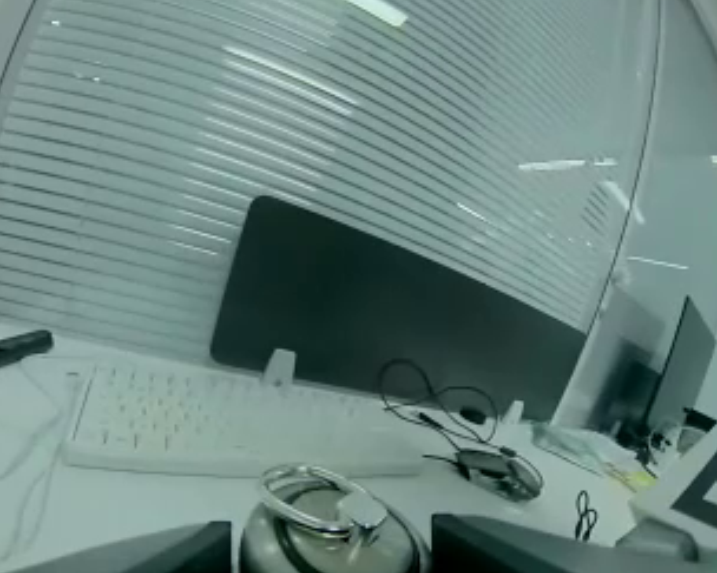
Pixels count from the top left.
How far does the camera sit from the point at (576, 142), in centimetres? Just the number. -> 75.0
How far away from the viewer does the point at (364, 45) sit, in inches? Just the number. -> 20.9
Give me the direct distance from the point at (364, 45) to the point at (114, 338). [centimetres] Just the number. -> 58.0
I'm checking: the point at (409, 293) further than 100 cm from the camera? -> no
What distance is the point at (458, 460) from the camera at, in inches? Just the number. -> 17.0
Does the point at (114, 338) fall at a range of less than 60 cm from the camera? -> yes
